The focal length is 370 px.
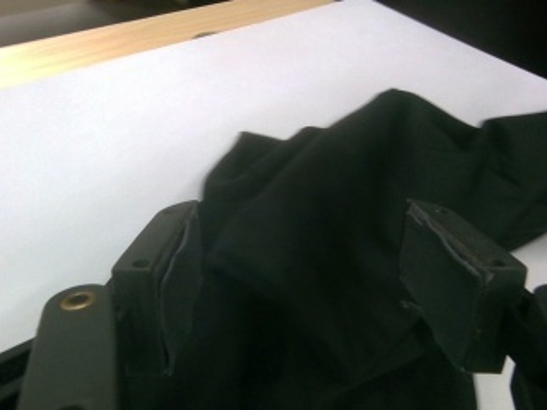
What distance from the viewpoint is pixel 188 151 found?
24.9cm

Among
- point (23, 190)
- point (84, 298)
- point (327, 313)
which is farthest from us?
point (23, 190)

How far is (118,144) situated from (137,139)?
13 mm

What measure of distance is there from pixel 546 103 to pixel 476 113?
0.335 ft

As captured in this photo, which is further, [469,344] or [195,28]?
[195,28]

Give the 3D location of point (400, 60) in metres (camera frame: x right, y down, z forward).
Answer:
(0.135, -0.154, 0.396)

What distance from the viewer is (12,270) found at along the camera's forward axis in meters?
0.173

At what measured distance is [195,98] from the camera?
0.290m

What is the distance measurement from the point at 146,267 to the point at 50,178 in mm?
182

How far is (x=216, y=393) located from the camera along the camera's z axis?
15.3 centimetres

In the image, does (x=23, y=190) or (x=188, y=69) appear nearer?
(x=23, y=190)

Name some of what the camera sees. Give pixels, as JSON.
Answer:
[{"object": "black garment", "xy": [382, 171]}]

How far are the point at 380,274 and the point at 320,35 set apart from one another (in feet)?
1.010

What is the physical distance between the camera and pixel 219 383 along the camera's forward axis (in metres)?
0.155

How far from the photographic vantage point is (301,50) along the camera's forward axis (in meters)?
0.375

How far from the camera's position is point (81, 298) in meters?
0.066

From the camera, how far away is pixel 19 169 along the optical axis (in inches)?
8.43

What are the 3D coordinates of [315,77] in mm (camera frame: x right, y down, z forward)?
(38, -118, 343)
